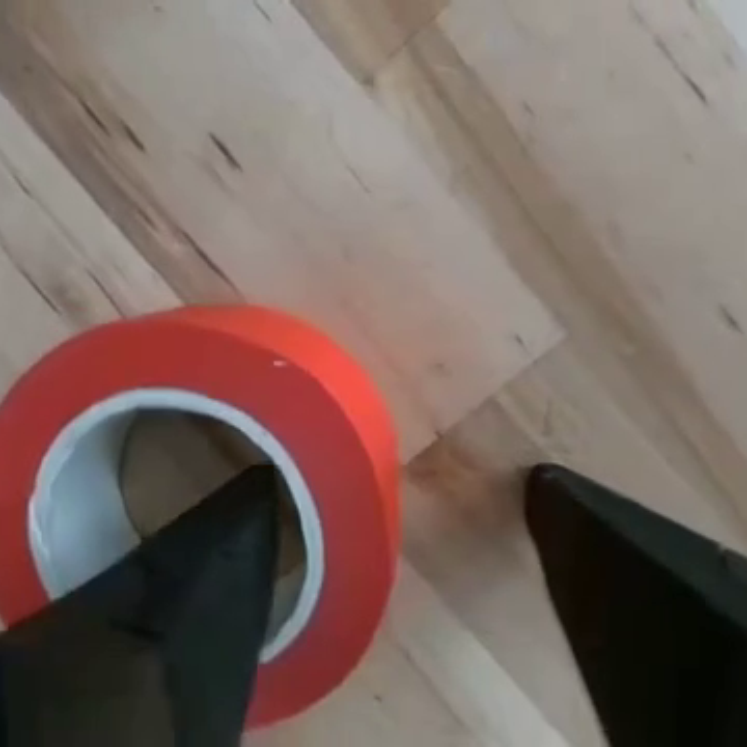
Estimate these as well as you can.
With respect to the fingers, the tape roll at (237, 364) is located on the left.
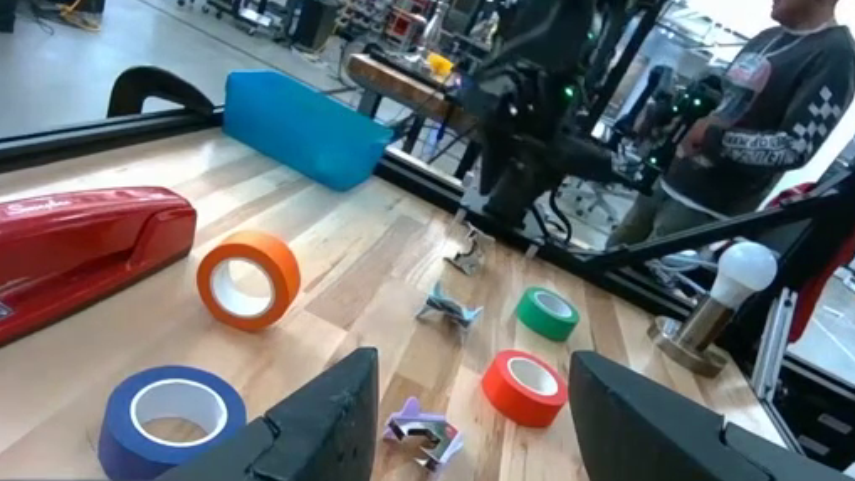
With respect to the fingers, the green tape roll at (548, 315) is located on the right.
